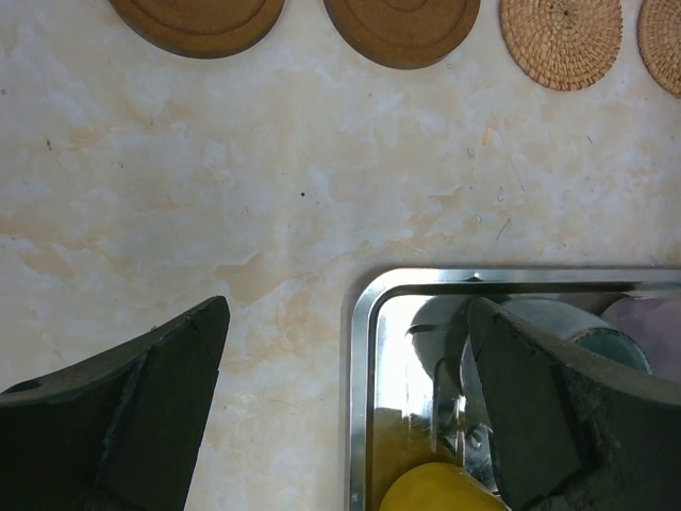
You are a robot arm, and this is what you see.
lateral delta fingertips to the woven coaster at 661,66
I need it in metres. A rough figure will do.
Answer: 0.25 m to the right
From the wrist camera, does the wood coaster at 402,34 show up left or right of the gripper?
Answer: right
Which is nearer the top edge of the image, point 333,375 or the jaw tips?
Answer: the jaw tips
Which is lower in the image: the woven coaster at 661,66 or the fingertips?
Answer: the fingertips
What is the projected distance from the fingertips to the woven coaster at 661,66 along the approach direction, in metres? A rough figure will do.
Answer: about 0.25 m
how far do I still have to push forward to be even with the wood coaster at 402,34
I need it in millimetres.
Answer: about 204 mm
